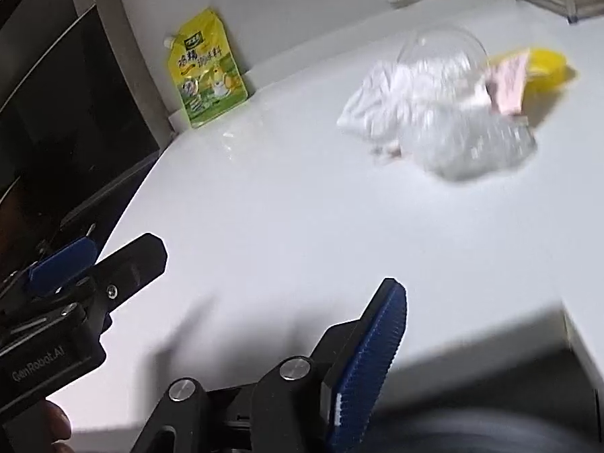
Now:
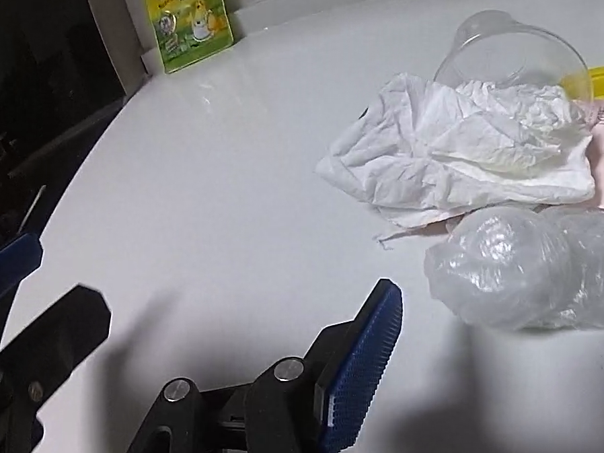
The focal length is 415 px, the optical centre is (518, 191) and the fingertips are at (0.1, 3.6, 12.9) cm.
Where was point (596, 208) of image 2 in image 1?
[493, 113]
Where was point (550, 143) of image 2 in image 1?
[461, 82]
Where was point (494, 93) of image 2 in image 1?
[429, 63]
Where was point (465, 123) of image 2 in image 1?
[415, 80]
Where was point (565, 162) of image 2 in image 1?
[473, 92]
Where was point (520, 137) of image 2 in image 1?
[444, 81]
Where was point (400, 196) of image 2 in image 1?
[385, 127]
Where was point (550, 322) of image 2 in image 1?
[469, 165]
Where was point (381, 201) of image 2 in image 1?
[375, 134]
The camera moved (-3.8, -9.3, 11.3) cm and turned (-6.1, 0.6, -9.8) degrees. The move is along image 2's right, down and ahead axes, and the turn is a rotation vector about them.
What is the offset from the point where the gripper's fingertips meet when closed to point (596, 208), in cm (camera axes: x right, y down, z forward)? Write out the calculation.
Same point in image 1: (493, 113)
Lens distortion: small
With the camera's turn undone = (493, 113) rotated by (6.1, -0.6, 9.8) degrees = (506, 63)
Disparity in y = 63 - 208 = -145 px
Pixels from centre = 63 - 191 = -128 px
Depth = (focal length * move down - pixels from centre * move ahead) / disparity = (415 * (-9.3) - (-128) * 11.3) / (-145) = (-3859.5 - (-1446.4)) / (-145) = -2413.1 / (-145) = 16.6 cm
Right of the camera = (x - centre x) * depth / focal length = (596 - 518) * 16.6 / 415 = 3.1 cm
Down from the camera = (y - centre y) * depth / focal length = (208 - 191) * 16.6 / 415 = 0.7 cm
Offset = (right, down, depth) - fingertips = (3.1, 0.7, 16.6) - (0.1, 3.6, 12.9) = (3.0, -2.9, 3.7) cm
Would closing now pinch that exact spot? no
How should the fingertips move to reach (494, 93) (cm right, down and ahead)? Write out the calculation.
Same point in image 1: (429, 63)
Lens distortion: too large to triangulate
Depth ~ 15.3 cm
Right of the camera = (x - centre x) * depth / focal length = (494 - 518) * 15.3 / 415 = -0.9 cm
Down from the camera = (y - centre y) * depth / focal length = (93 - 191) * 15.3 / 415 = -3.6 cm
Offset = (right, down, depth) - fingertips = (-0.9, -3.6, 15.3) - (0.1, 3.6, 12.9) = (-1.0, -7.2, 2.4) cm
Would closing now pinch that exact spot? no
